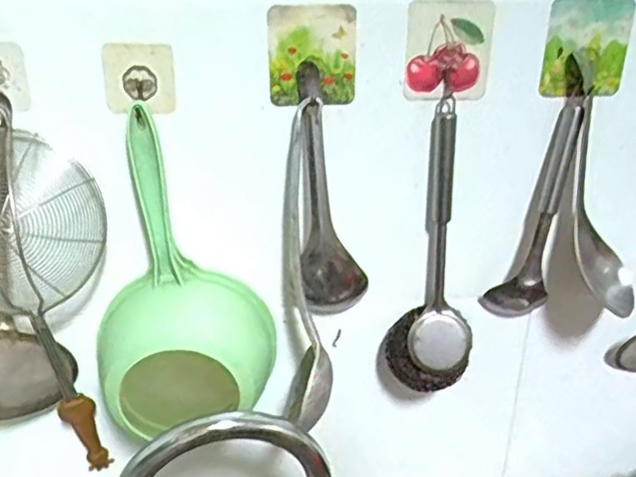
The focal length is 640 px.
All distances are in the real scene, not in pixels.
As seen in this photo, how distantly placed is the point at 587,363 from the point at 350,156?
37.5 centimetres

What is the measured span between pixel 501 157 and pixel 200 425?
395mm

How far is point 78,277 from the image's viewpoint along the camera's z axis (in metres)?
0.573

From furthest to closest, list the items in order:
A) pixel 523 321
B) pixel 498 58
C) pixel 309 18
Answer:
1. pixel 523 321
2. pixel 498 58
3. pixel 309 18

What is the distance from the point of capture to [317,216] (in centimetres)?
58.8

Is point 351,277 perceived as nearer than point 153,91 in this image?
No

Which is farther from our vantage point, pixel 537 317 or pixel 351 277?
pixel 537 317

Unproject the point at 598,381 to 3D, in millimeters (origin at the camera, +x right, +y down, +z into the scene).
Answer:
(331, 169, 752)

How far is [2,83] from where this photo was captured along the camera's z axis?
54.1 cm

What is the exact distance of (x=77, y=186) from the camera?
1.876ft

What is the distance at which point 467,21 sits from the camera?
0.547m

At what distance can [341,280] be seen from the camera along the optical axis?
631 mm

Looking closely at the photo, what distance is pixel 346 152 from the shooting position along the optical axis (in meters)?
0.652

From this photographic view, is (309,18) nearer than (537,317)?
Yes

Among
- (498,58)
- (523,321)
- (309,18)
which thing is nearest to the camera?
(309,18)

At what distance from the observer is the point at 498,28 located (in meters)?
0.572

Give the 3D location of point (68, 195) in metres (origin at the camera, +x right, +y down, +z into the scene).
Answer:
(-0.222, -0.039, 0.568)

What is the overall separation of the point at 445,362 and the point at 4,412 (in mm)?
443

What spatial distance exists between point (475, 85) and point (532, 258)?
18.1 cm

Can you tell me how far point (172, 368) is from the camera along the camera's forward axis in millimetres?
576

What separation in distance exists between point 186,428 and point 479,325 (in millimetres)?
331

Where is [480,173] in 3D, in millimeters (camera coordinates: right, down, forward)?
(175, -70, 685)

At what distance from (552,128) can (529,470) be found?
1.471ft
